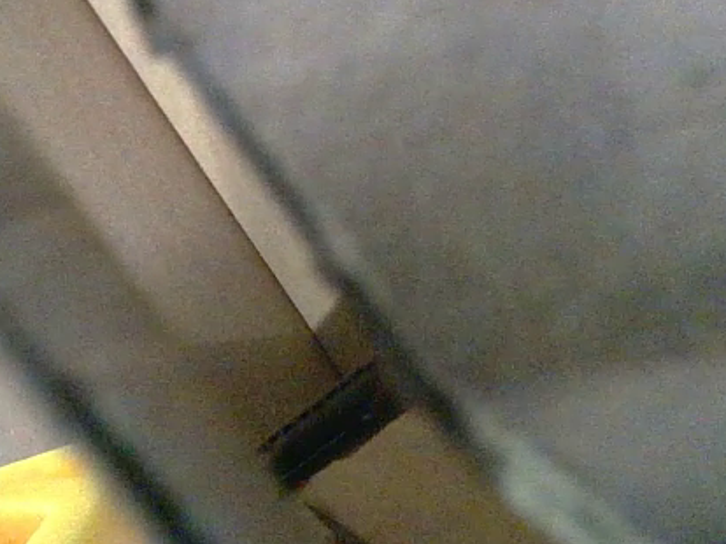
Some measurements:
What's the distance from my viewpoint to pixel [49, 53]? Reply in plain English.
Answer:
Along the camera's viewing axis, pixel [49, 53] is 188 millimetres out.
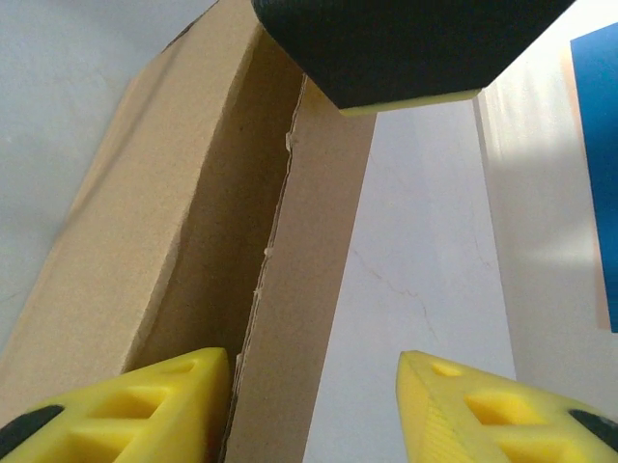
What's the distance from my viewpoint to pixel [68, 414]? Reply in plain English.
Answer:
Along the camera's viewing axis, pixel [68, 414] is 62 millimetres out.
